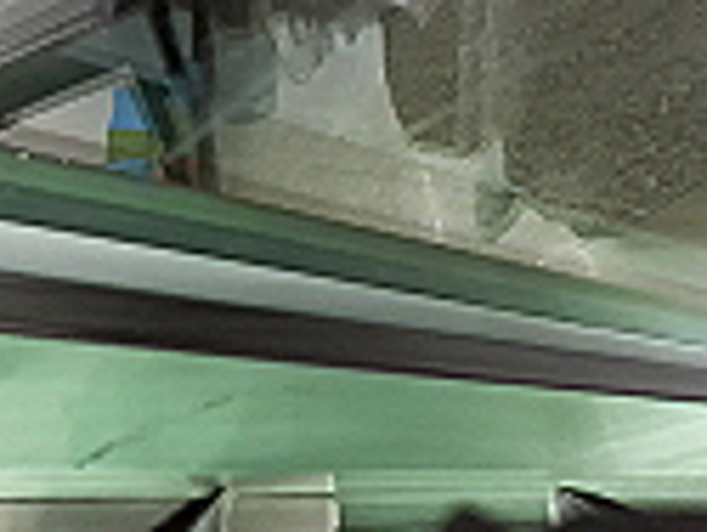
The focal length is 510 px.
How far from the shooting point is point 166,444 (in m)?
0.157

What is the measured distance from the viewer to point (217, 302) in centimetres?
14.7

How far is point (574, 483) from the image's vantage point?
275mm

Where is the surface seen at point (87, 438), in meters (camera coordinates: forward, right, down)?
(0.148, -0.080, 0.052)

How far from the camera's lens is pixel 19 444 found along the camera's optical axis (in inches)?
5.65

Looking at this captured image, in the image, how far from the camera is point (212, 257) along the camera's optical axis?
13.8 centimetres

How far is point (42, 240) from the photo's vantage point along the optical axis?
12.3cm

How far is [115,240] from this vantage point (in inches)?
5.05

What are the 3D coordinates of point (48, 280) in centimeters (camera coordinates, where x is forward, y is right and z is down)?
(12.8, -7.9, 0.4)

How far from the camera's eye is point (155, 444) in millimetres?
155

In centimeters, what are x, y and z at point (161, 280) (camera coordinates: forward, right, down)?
(13.7, -5.3, 0.4)

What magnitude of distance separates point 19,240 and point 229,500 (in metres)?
0.117

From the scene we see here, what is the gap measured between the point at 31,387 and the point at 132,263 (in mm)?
42

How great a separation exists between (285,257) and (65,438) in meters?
0.085

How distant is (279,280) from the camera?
0.147 metres

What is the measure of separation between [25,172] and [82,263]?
0.026 meters
